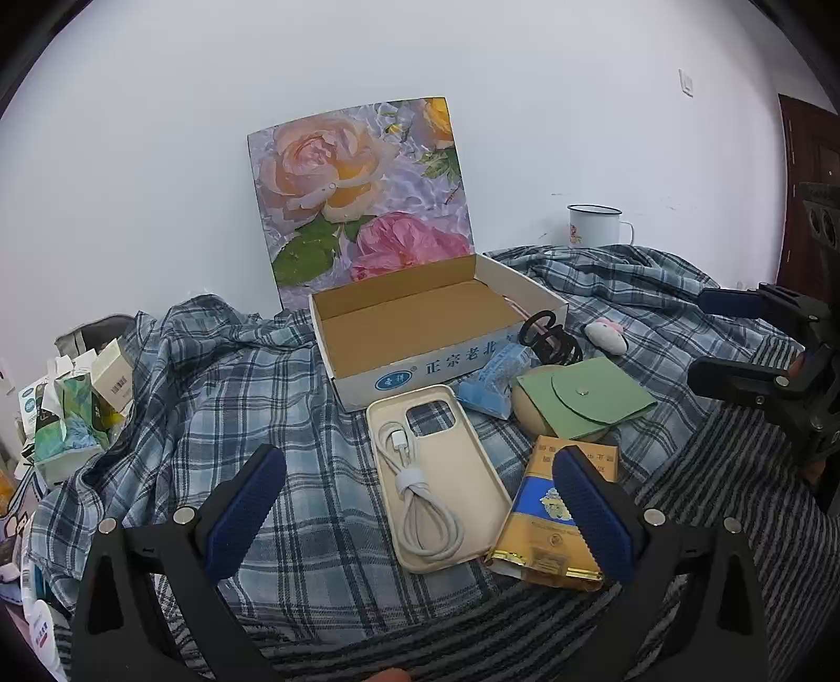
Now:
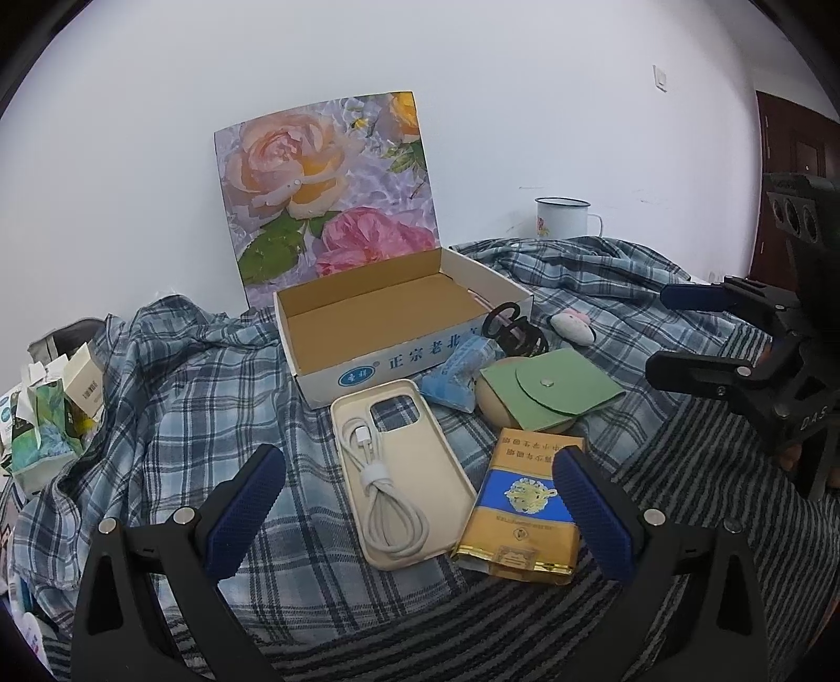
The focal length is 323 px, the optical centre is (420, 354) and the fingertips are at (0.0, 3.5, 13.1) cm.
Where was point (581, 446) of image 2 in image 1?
[612, 454]
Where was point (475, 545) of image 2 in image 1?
[510, 550]
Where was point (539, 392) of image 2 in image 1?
[574, 400]
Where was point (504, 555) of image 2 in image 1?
[538, 561]
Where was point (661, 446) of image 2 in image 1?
[690, 457]
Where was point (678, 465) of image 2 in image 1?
[706, 475]
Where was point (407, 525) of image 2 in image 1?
[441, 529]
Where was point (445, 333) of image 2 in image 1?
[482, 340]
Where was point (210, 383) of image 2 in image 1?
[243, 383]
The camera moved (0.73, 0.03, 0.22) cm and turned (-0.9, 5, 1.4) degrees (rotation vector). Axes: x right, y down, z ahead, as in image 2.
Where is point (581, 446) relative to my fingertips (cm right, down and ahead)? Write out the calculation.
Match in image 1: (612, 454)
Lens distortion: too large to triangulate
Estimated depth ≈ 16.3 cm
Right of the camera ≈ 9.2 cm
Down from the camera ≈ 5.2 cm
Offset = (right, down, depth) - fingertips = (9.2, 5.2, 16.3) - (0.0, 3.5, 13.1) = (9.2, 1.7, 3.2) cm
Is that point where the fingertips would close? no
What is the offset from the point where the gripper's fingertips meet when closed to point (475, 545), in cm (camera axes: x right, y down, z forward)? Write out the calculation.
Match in image 1: (510, 550)
Lens distortion: too large to triangulate
Estimated depth ≈ 12.5 cm
Right of the camera ≈ 2.5 cm
Down from the camera ≈ 8.6 cm
Offset = (right, down, depth) - fingertips = (2.5, 8.6, 12.5) - (0.0, 3.5, 13.1) = (2.5, 5.1, -0.6) cm
Is that point where the fingertips would close? no
